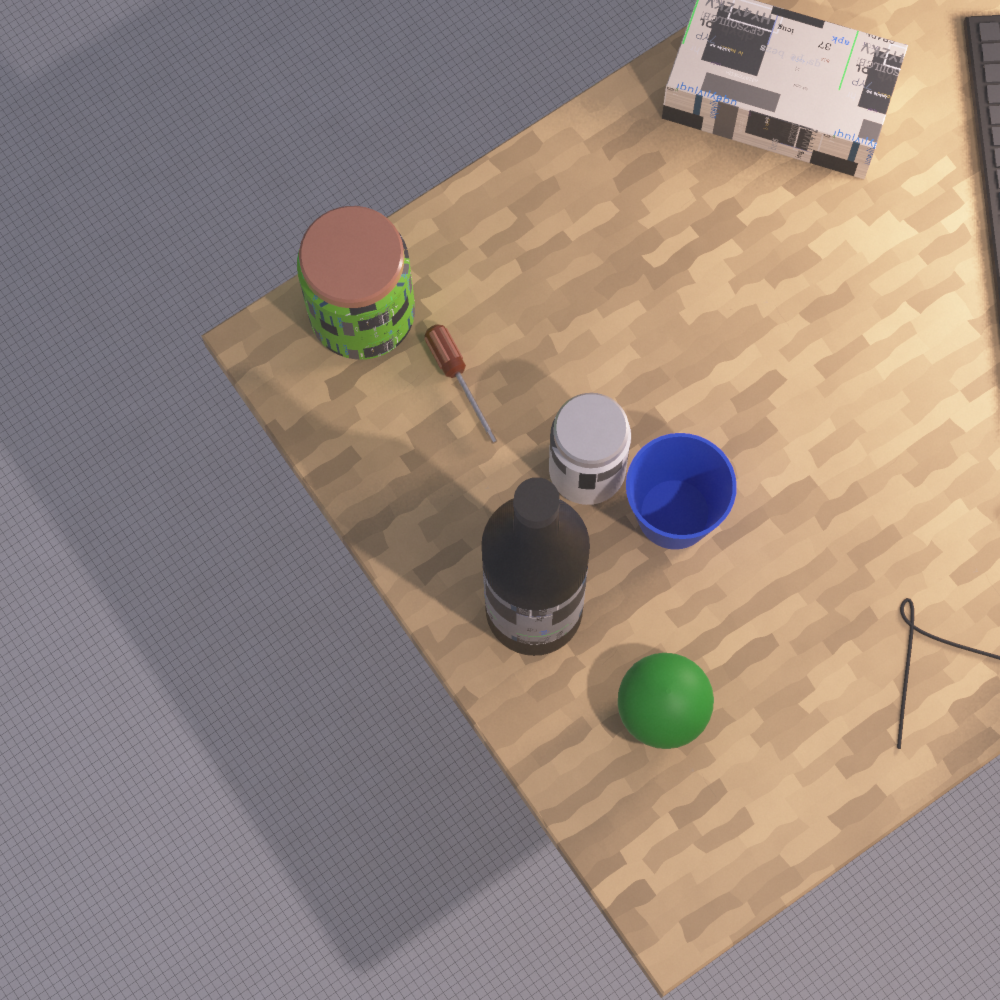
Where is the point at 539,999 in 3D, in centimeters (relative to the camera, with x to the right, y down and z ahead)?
(4.1, 51.3, 229.4)

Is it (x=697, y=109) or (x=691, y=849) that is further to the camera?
(x=697, y=109)

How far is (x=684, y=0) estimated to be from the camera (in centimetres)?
261.3

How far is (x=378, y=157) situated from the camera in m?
2.561

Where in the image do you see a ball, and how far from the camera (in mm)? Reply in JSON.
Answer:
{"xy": [665, 700], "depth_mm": 1647}

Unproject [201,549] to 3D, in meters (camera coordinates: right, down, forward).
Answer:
(-0.325, 0.054, 2.432)

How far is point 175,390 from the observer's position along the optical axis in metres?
2.483

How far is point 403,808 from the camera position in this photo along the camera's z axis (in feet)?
7.710

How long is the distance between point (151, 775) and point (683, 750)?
0.834 meters

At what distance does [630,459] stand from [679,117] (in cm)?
29.5

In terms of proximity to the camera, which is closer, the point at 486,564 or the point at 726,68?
the point at 486,564

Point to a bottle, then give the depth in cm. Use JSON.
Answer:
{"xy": [535, 569], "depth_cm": 152.7}

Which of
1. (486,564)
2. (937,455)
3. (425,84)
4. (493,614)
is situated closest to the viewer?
(486,564)

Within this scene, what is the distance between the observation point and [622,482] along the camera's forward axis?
1.759 metres

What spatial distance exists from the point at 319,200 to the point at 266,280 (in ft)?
0.372

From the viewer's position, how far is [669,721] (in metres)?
1.649

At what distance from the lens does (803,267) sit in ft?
5.971

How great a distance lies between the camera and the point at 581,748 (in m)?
1.710

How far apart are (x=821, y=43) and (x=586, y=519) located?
43.3cm
